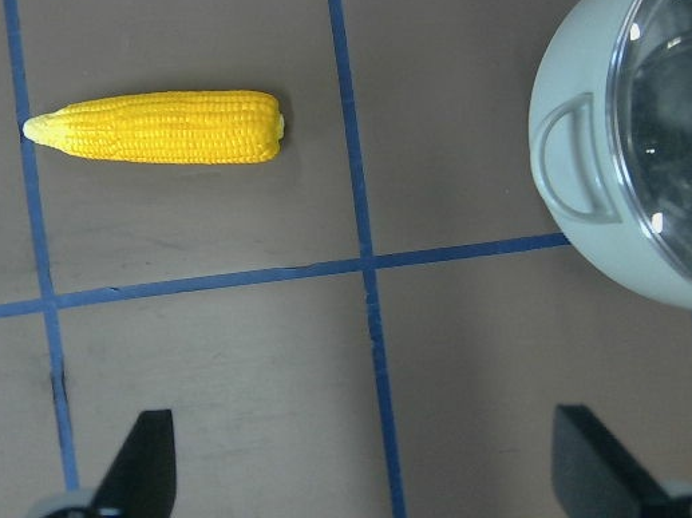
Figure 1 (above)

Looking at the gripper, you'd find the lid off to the right in this shot.
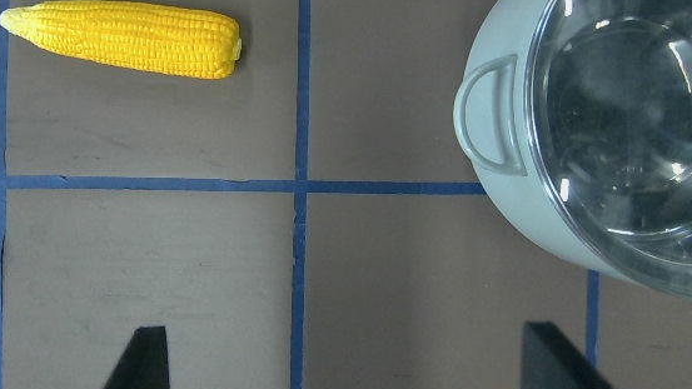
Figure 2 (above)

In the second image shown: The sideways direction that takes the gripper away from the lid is left.
